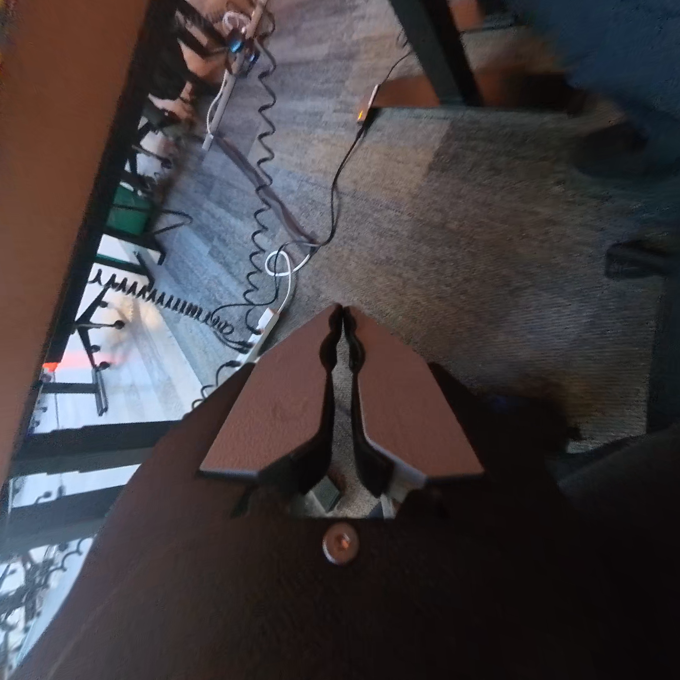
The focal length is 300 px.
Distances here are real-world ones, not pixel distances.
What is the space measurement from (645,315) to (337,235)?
752 millimetres

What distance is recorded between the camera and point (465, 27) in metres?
0.730

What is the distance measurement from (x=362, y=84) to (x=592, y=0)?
1.006 m

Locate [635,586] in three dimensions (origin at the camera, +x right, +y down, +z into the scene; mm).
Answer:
(88, 74, 89)

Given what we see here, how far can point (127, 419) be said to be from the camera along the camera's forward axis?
6.281 feet

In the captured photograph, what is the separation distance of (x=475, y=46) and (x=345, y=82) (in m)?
0.462

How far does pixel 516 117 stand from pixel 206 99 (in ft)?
6.431

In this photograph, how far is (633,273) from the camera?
1.601 feet

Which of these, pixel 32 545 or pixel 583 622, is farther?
pixel 32 545

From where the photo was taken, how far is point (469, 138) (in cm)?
71.0

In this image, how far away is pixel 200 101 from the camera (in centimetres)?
188.3

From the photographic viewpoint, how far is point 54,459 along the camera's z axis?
0.526m

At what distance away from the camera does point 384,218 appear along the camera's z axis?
0.840m

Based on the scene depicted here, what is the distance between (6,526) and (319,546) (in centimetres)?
82.8

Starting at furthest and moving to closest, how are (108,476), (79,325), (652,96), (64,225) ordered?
(79,325) > (108,476) > (652,96) > (64,225)

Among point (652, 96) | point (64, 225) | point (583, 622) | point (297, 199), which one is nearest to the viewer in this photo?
point (583, 622)

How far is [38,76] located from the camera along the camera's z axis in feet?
0.362

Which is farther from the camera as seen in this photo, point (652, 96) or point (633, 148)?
point (633, 148)

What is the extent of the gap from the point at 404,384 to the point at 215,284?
58.77 inches

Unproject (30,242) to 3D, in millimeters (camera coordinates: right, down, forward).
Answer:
(-134, -43, 131)

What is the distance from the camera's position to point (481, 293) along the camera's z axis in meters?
0.643

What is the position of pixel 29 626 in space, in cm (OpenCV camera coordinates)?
(-260.5, 240.7, 259.0)

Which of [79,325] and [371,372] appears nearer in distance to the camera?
[371,372]
